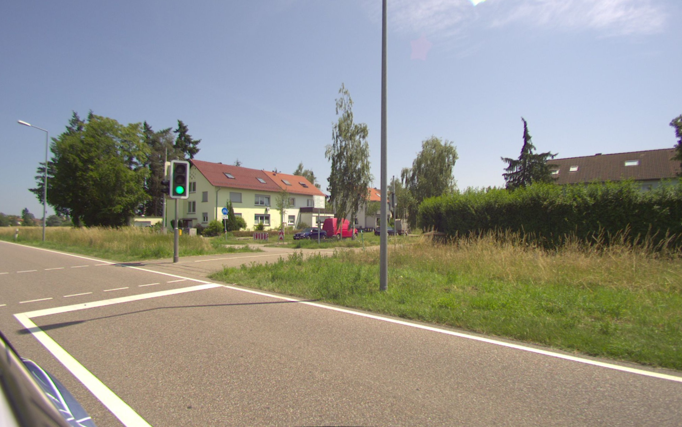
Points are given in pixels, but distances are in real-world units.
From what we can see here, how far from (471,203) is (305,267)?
11.2 m

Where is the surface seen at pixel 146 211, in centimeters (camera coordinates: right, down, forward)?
(-3498, -8, 6548)

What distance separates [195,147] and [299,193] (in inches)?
1179

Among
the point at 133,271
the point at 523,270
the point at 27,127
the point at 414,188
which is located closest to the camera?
the point at 523,270

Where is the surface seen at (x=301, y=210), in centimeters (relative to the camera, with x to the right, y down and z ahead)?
(-560, -31, 5809)

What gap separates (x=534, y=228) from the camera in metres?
16.1

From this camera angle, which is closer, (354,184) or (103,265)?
(103,265)

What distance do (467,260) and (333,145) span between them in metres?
18.5

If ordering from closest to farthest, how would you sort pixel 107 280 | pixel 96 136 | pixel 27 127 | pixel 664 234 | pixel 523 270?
pixel 523 270 → pixel 107 280 → pixel 664 234 → pixel 27 127 → pixel 96 136

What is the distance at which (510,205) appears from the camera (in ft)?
55.2

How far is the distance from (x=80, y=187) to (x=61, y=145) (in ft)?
28.0

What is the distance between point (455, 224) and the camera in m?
20.6

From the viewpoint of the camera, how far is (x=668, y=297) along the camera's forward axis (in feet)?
19.8

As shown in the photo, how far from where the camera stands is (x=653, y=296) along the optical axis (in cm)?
607

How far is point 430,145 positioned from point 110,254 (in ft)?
117

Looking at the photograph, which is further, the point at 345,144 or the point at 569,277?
the point at 345,144

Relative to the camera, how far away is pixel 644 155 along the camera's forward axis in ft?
128

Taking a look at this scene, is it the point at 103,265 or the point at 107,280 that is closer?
the point at 107,280

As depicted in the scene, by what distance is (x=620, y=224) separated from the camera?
542 inches

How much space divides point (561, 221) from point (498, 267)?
28.1 ft

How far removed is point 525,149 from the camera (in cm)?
3685

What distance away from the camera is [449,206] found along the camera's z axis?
2142 centimetres

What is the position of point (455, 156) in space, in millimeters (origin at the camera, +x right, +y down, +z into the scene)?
(13509, -6126, 39868)
